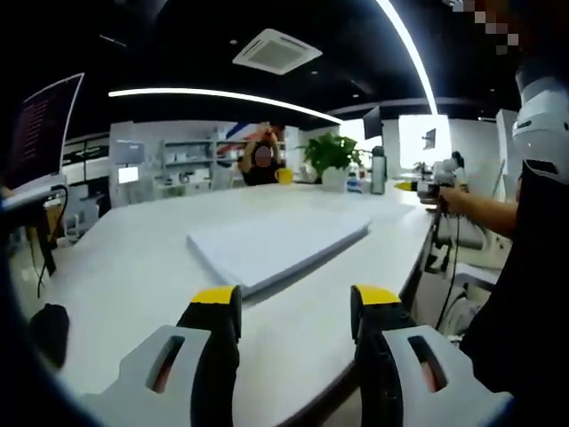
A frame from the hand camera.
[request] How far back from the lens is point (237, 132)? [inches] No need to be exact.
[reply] ~204 inches
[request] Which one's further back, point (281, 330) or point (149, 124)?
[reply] point (149, 124)
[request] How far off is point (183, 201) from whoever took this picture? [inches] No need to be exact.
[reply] ~33 inches
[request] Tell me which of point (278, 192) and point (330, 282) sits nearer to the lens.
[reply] point (330, 282)
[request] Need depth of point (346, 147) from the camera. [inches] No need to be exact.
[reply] ~35 inches
